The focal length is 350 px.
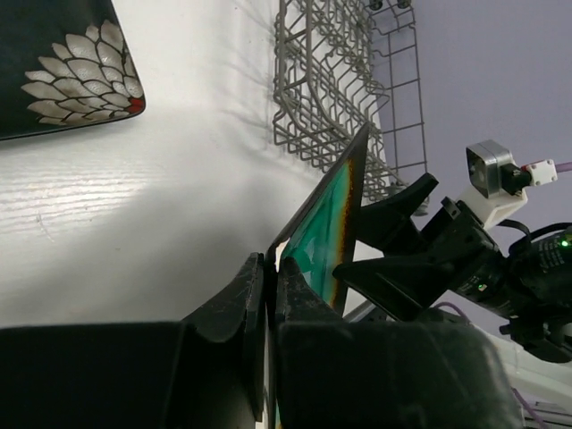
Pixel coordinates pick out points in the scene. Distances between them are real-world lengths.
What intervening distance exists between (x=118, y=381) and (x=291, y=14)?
56.6cm

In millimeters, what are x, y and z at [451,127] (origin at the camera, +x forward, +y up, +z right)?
(732, 194, 344)

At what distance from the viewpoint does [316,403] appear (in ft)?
0.097

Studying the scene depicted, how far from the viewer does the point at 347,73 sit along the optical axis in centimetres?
63.9

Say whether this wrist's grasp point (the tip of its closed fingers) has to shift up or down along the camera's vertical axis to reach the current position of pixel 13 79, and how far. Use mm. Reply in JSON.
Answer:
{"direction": "up", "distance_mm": 103}

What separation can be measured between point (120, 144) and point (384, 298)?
0.252m

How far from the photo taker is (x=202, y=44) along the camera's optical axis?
1.161 feet

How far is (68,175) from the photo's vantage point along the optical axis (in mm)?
237

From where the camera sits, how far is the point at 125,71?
0.850 ft

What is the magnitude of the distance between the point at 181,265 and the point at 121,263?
0.179 feet

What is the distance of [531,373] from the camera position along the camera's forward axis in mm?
459

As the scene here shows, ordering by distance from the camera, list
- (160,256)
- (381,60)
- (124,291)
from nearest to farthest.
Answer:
(124,291)
(160,256)
(381,60)

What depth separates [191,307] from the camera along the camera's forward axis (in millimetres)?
308

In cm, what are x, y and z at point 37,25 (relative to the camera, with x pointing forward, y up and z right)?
(22.7, 12.7, -16.5)

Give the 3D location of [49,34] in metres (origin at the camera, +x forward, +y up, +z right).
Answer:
(0.232, 0.124, -0.161)

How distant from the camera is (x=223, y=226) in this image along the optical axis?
13.76 inches

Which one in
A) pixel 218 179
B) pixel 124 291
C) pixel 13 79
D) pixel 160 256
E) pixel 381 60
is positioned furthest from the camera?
pixel 381 60

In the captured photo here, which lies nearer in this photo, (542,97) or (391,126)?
(542,97)

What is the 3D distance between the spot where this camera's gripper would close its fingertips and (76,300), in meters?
0.164

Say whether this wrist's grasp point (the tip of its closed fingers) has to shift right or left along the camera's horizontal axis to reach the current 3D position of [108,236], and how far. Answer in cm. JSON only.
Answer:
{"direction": "left", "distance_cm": 12.6}

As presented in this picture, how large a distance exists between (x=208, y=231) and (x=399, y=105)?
2.043 feet

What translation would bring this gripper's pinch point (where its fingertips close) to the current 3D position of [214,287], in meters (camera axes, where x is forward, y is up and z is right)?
(0.183, -0.048, -0.064)

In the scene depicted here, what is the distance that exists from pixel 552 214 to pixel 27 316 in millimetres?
791

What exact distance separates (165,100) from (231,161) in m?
0.089

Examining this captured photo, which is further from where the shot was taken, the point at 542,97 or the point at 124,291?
the point at 542,97

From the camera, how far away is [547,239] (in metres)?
0.301

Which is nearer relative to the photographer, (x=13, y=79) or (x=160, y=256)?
(x=13, y=79)
